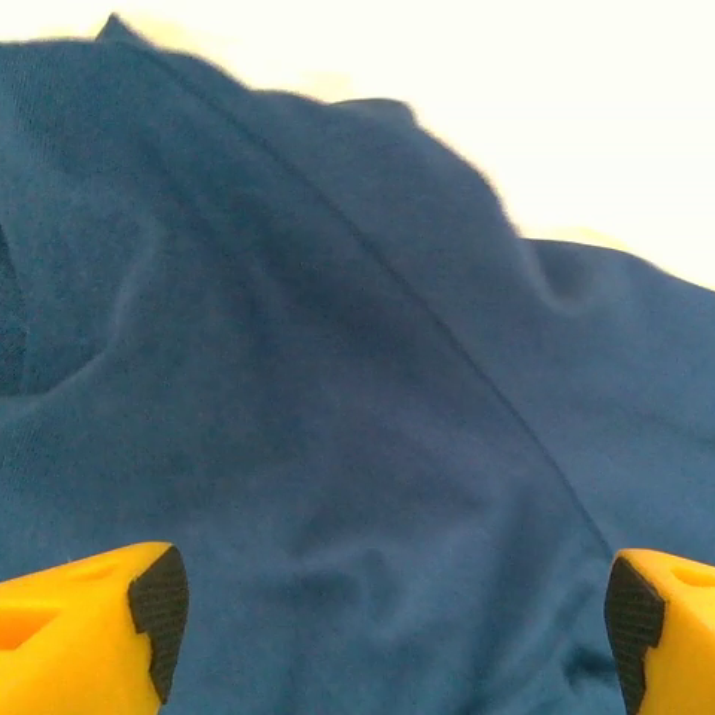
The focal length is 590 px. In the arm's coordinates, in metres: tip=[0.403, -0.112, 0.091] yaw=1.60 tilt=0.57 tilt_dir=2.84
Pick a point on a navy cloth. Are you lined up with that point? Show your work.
Navy cloth: pixel (243, 326)
Spot straight below the gripper: (342, 504)
Gap right in the picture ≈ -0.029 m
Gap up in the picture ≈ 0.049 m
Picture right, in the arm's axes = (cos(yaw), sin(yaw)) = (cos(1.60), sin(1.60)) = (-0.029, 1.000)
Picture up, in the arm's axes = (-sin(yaw), cos(yaw)) = (-1.000, -0.029)
Move = gap right × picture right + gap up × picture up = -0.029 × (-0.029, 1.000) + 0.049 × (-1.000, -0.029) = (-0.048, -0.030) m
New position = tip + move = (0.403, -0.112) + (-0.048, -0.030) = (0.355, -0.142) m
Length of the move = √((-0.048)² + (-0.030)²) = 0.057 m
Lined up (within 0.02 m)? 0.057 ≥ 0.02, so no
